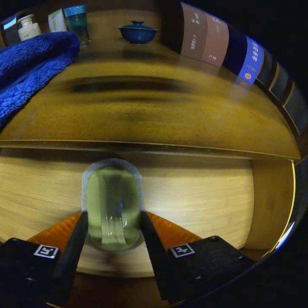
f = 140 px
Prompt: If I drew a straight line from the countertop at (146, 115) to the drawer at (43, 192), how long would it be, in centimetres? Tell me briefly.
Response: Between the countertop at (146, 115) and the drawer at (43, 192), the distance is 18.3cm.

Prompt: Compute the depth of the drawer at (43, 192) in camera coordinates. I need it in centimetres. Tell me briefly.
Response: The distance between the lens and the drawer at (43, 192) is 14.5cm.

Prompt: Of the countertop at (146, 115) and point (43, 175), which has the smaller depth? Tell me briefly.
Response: Of the countertop at (146, 115) and point (43, 175), the camera is closer to the countertop at (146, 115).

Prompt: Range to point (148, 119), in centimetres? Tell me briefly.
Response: The distance from the camera to point (148, 119) is 8.2cm.

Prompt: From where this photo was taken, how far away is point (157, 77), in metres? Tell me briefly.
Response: Relative to the camera, point (157, 77) sits at a depth of 0.109m.

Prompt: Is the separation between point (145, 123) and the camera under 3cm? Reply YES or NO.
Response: NO

